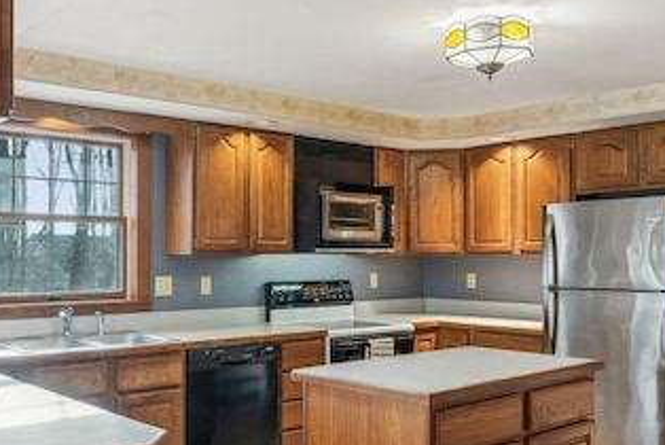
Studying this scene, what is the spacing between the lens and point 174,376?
3614 millimetres

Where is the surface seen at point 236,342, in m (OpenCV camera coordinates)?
(-0.53, 0.65, 3.86)

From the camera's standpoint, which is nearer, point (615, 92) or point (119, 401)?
point (119, 401)

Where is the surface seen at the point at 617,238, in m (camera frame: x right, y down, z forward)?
(1.54, 0.09, 4.07)

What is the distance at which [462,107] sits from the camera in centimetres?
475

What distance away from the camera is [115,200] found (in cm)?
421

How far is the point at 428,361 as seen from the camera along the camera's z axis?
2.98 metres

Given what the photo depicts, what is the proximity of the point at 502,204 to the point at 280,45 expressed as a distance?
2.38 m

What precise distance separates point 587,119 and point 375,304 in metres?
2.06

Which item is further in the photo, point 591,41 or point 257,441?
point 257,441

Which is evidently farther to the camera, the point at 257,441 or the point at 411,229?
the point at 411,229

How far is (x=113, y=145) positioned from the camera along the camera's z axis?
4.19 metres

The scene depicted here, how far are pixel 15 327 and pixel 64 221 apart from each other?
0.66m

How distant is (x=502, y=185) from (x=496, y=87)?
3.58 ft

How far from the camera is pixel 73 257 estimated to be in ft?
13.1

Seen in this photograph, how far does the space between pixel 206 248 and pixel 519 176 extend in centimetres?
223

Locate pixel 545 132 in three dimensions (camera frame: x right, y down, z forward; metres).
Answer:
(1.36, -0.57, 4.80)

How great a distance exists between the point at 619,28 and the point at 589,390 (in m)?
1.50

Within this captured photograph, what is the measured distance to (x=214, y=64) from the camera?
3.64 m

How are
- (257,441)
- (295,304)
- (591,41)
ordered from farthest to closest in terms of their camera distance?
1. (295,304)
2. (257,441)
3. (591,41)

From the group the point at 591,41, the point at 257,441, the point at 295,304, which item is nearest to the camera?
the point at 591,41

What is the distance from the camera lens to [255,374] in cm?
395

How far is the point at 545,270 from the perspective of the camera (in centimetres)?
441
